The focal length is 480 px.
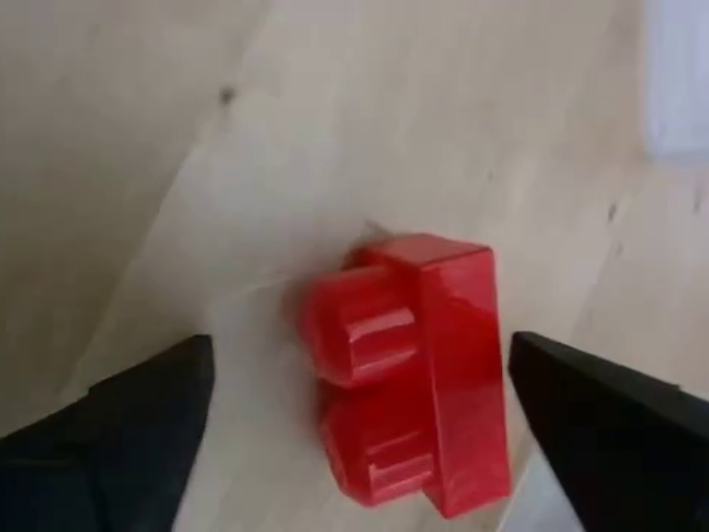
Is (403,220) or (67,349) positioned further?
(403,220)

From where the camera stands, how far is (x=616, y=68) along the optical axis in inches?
6.37

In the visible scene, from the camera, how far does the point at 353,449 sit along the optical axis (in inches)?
4.34

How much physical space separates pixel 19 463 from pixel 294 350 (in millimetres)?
76

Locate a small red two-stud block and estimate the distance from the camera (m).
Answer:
(409, 376), 0.110 m

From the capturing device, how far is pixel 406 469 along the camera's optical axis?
4.33 inches

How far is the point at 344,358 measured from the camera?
0.10 meters

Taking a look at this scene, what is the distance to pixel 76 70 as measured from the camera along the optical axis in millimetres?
87

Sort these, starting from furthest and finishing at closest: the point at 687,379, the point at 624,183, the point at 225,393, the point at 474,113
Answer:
1. the point at 687,379
2. the point at 624,183
3. the point at 474,113
4. the point at 225,393

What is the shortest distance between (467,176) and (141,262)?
3.58 inches

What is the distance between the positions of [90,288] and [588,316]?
161mm

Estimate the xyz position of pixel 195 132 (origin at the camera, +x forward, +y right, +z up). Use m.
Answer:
(0.100, -0.034, 0.029)

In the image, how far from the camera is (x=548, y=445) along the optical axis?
0.09 metres

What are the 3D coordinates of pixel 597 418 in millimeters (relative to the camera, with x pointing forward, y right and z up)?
(79, 39, -25)

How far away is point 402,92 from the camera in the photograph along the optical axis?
12.4cm

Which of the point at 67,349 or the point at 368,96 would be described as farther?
the point at 368,96

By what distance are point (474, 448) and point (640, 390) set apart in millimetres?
48

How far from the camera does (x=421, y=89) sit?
0.13 metres
